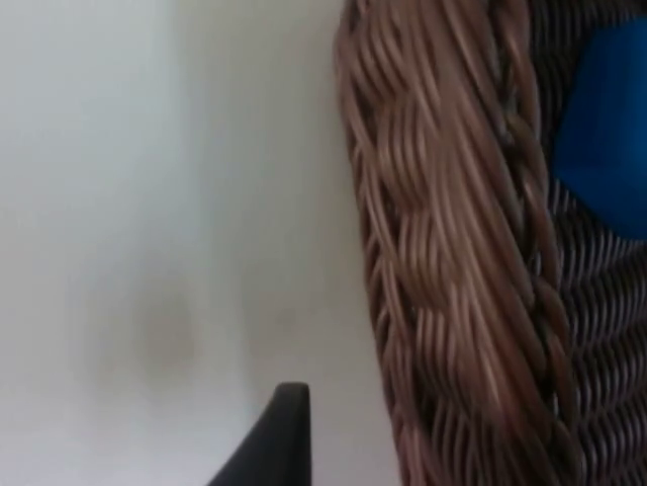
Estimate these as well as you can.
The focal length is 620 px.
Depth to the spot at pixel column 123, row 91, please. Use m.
Roughly 0.142 metres.
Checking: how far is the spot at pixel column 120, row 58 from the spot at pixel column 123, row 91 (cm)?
Looks like 0.7 centimetres.
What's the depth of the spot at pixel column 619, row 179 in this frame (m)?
Somewhere near 0.177 metres.
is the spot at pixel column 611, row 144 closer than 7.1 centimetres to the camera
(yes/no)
no
